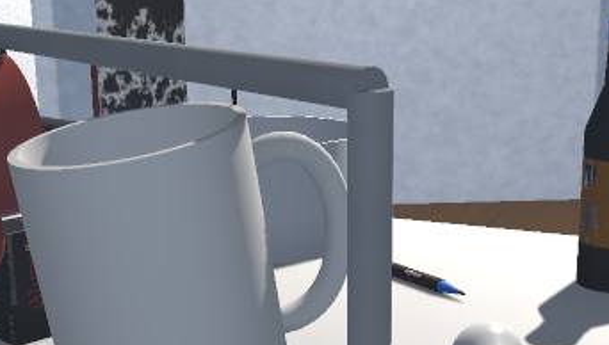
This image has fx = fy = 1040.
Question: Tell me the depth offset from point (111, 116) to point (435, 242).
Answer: 0.717 metres

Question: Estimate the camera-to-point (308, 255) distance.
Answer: 1.006 metres

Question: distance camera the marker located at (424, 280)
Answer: 0.913 metres

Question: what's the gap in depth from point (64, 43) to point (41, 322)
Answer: 0.365 metres

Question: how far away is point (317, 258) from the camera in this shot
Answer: 1.012 metres

